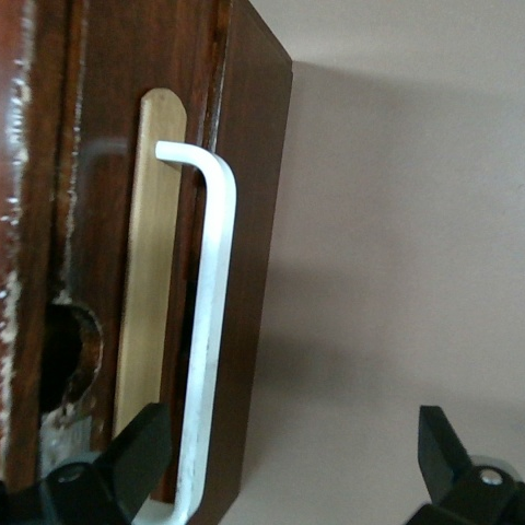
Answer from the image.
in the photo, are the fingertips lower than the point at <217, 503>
No.
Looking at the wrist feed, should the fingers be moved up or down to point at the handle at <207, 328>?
Move up in the image.
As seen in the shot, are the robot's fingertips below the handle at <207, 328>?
Yes.
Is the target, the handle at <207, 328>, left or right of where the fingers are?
Left.
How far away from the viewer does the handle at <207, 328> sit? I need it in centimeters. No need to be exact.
It's about 17 cm away.
